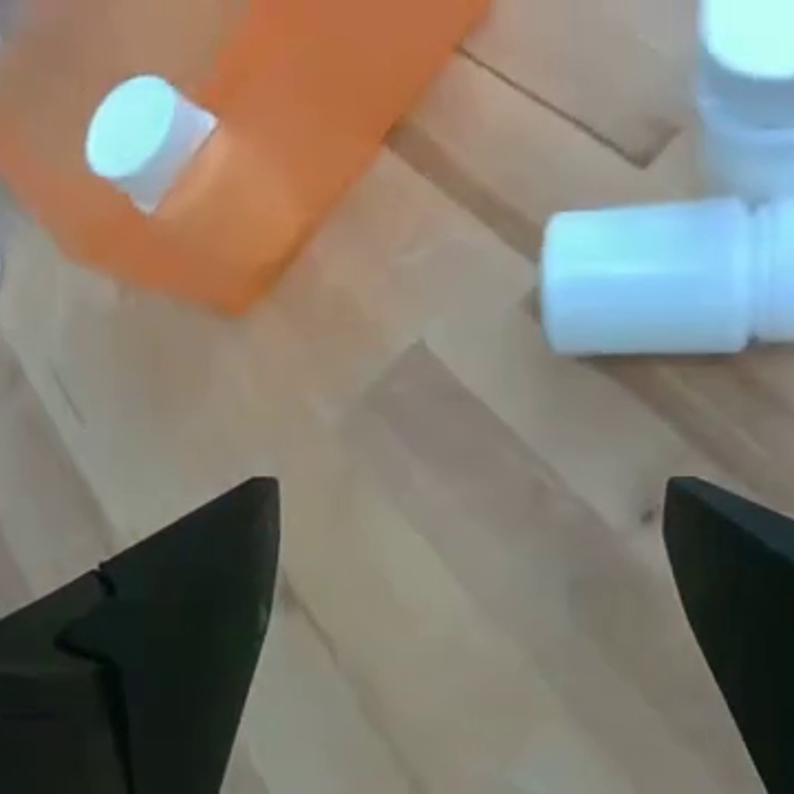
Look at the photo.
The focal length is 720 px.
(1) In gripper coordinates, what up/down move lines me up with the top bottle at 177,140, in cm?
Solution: The up/down move of the end effector in its own frame that lines it up with the top bottle at 177,140 is 5.2 cm up.
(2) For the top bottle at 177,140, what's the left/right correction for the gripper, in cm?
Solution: For the top bottle at 177,140: 8.5 cm to the left.
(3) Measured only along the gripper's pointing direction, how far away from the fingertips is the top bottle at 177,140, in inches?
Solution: 5.3 in in the pointing direction.
